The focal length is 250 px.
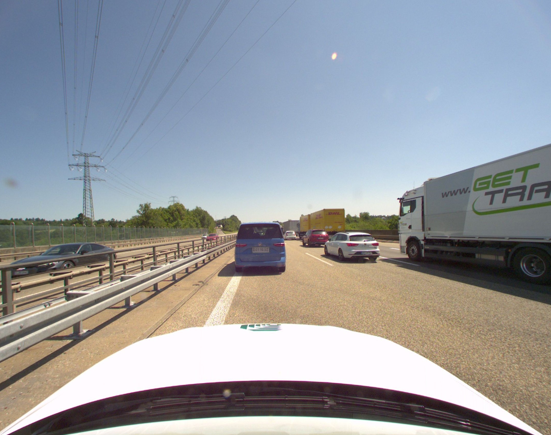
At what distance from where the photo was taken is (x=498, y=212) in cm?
832

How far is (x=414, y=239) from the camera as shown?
13.1 m

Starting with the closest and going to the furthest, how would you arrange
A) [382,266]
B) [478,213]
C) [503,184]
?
[503,184] → [478,213] → [382,266]

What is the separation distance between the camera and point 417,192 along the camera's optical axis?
1246 centimetres

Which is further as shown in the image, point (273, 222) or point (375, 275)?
point (273, 222)

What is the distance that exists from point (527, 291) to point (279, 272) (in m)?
6.43

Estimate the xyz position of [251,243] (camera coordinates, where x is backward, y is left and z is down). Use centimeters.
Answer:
(-876, 90, 93)

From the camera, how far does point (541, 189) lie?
713 centimetres

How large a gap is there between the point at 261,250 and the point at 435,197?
781 centimetres

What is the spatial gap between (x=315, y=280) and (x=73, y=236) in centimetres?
3578

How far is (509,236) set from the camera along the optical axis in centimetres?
788

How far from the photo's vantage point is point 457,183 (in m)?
9.88

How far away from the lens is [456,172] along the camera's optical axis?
9941 millimetres

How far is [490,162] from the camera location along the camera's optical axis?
8576 millimetres

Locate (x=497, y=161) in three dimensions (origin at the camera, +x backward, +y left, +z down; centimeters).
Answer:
(-833, -679, -169)

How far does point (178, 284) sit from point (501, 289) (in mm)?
8238

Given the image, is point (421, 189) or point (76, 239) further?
point (76, 239)

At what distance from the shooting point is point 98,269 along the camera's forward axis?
6.82 m

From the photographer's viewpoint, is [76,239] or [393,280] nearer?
[393,280]

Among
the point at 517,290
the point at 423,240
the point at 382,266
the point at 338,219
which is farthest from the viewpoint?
the point at 338,219

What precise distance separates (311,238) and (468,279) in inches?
591

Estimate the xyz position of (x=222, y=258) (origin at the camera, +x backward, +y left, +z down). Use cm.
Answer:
(-1303, 289, 219)

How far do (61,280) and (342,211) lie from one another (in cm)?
2796
